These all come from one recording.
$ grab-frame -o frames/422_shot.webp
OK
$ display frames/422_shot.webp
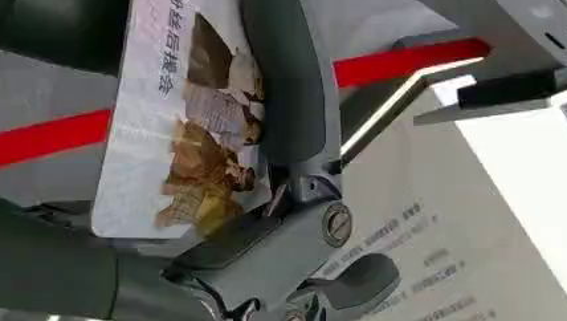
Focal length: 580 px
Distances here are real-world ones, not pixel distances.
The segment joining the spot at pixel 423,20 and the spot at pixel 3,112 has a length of 2.14 meters.
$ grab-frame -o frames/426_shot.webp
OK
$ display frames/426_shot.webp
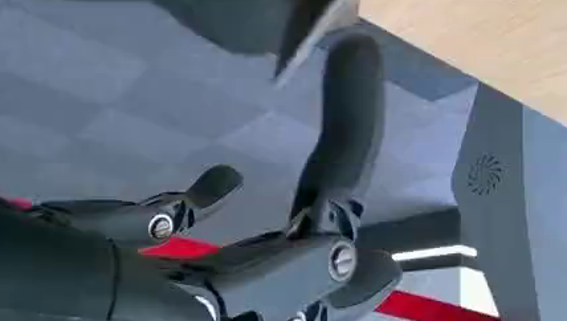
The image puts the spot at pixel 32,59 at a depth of 2.07 meters.
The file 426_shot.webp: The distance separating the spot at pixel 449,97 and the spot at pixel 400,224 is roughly 1.63 meters.
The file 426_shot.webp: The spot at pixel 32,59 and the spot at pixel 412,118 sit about 1.42 meters from each other.
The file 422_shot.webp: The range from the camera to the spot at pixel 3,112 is 2.03 meters.
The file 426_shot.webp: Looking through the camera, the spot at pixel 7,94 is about 2.36 meters away.
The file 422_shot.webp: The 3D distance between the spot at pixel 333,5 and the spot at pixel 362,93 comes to 1.12 meters.
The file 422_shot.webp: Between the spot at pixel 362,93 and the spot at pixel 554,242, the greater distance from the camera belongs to the spot at pixel 362,93.
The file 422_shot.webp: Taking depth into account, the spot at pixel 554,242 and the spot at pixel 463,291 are 0.60 meters apart.
